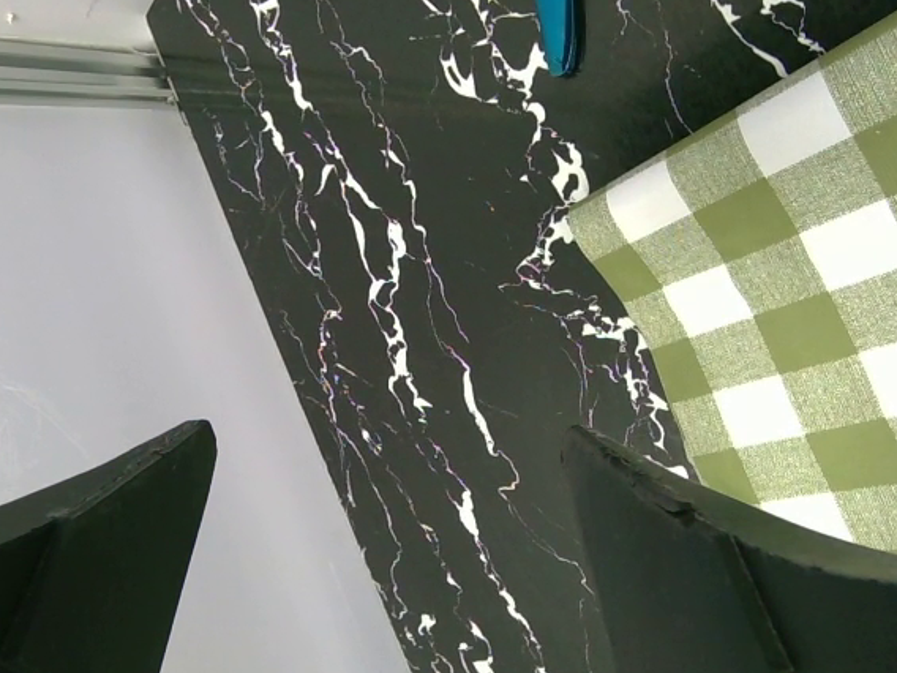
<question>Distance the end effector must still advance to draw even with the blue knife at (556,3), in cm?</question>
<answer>Close to 18.9 cm.</answer>
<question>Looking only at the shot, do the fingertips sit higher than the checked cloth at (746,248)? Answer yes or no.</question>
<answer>No.</answer>
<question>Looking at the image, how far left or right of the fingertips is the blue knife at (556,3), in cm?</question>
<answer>Around 6.6 cm to the right.</answer>
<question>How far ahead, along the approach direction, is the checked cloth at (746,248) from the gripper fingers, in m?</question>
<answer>Around 0.091 m forward.</answer>
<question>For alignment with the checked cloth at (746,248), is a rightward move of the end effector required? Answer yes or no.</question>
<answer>Yes.</answer>
